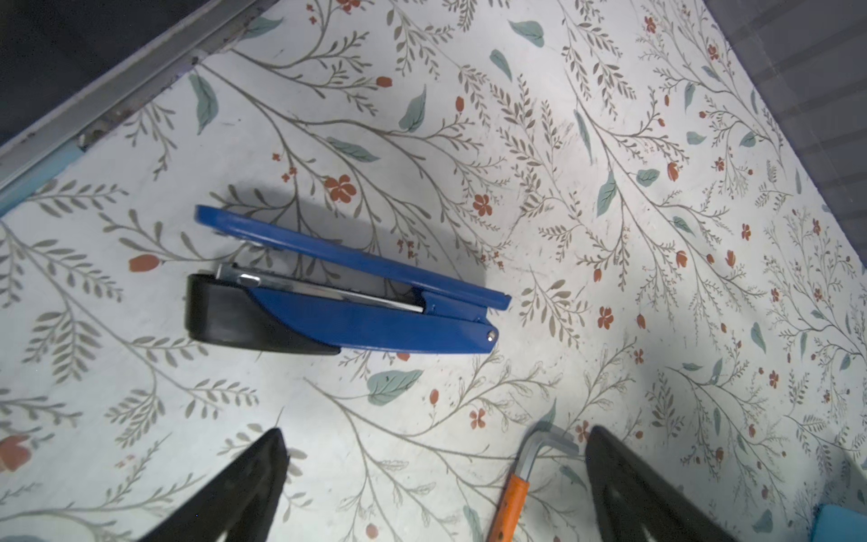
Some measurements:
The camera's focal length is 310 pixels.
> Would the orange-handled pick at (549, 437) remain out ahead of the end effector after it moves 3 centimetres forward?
yes
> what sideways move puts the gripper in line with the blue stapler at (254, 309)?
left by 7.4 centimetres
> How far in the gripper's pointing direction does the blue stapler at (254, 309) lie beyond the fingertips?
4.7 centimetres
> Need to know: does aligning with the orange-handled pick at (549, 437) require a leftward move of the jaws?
no
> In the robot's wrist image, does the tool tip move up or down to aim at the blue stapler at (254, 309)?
up
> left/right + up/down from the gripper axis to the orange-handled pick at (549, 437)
right by 7.7 centimetres and down by 9.4 centimetres
